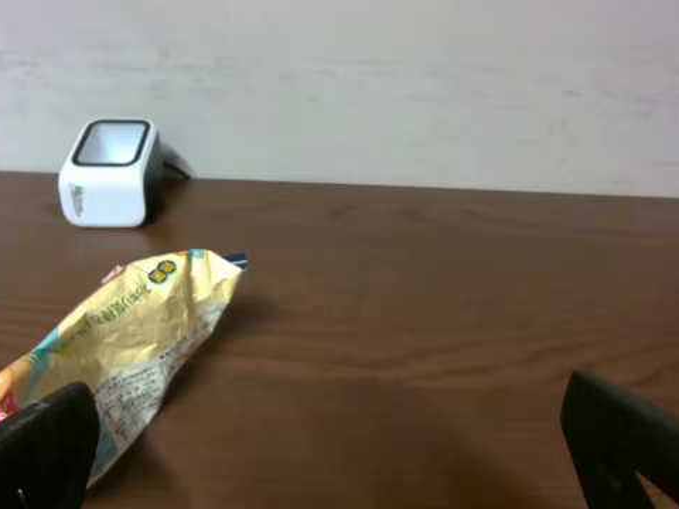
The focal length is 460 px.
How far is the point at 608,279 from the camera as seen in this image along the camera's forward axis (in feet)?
1.44

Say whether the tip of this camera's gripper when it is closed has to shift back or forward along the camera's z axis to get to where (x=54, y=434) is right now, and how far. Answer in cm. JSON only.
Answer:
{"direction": "back", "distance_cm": 1.9}

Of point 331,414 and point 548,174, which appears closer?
point 331,414

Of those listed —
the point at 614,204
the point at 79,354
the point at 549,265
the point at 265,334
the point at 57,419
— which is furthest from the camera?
the point at 614,204

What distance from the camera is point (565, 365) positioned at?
1.117 ft

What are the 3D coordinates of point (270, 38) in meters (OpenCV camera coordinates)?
(-0.079, -0.249, 0.523)

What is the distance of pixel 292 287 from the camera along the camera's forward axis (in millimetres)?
407

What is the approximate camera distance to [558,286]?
42.7cm

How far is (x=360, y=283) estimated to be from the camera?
41.8cm

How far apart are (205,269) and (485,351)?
0.701 feet

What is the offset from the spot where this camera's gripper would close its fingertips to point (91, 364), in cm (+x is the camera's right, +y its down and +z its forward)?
(-13.2, 2.6, 15.0)

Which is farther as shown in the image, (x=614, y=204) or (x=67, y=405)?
(x=614, y=204)

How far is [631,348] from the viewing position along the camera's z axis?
0.36m

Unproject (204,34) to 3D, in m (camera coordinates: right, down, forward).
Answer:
(-0.156, -0.254, 0.520)

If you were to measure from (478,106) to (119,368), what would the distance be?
48.9 cm

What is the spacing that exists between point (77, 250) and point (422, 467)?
0.38 metres

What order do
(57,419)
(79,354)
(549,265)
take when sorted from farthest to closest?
(549,265) > (79,354) > (57,419)

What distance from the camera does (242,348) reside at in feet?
1.11

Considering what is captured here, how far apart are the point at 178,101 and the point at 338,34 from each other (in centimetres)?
21.1

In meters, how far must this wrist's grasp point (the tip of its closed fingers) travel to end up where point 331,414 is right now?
0.21

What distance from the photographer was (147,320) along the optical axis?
0.26 m

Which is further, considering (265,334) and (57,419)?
(265,334)

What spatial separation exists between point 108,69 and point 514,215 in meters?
0.52

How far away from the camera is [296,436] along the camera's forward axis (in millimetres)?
278

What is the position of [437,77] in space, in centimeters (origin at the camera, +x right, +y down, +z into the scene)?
(11.5, -20.9, 54.4)

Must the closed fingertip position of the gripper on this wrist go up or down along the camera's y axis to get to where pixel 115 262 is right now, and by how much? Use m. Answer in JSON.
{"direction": "up", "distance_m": 0.027}

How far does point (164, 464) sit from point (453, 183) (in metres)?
0.48
